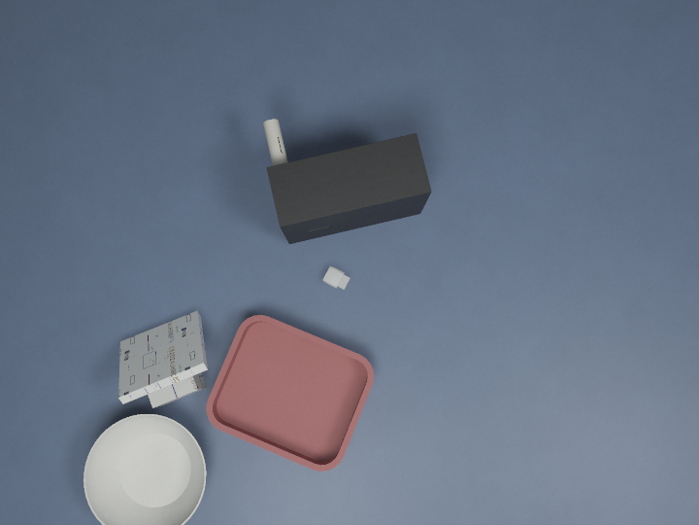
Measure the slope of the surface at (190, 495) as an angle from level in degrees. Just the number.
53
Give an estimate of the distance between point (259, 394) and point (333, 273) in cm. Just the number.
18.6
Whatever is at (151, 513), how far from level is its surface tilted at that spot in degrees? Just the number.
49
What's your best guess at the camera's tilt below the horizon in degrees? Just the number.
82
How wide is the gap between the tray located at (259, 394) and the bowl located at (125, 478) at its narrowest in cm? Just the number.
2.7
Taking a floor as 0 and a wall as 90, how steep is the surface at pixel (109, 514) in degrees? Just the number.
64
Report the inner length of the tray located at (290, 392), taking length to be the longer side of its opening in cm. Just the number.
17.1
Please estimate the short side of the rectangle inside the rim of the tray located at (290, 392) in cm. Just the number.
13.9
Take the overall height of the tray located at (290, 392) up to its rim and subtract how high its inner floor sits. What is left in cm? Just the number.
2.7
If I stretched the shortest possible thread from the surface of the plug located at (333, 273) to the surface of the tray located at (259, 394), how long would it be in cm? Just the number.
7.0
